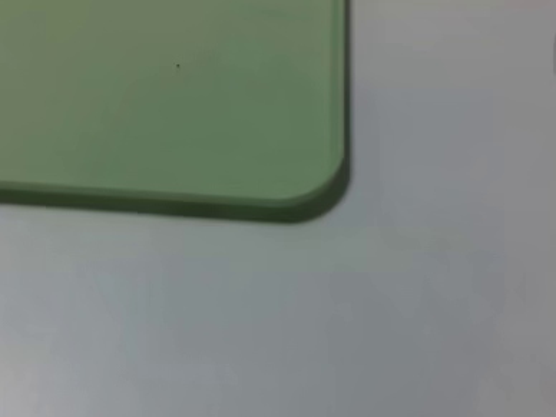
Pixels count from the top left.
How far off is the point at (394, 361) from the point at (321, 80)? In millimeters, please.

156 millimeters

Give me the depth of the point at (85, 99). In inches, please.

17 inches

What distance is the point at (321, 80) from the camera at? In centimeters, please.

46 centimeters

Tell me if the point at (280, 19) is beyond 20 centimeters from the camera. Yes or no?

yes

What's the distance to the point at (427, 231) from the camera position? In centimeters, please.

42 centimeters

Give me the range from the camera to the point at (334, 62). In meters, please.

0.46 meters

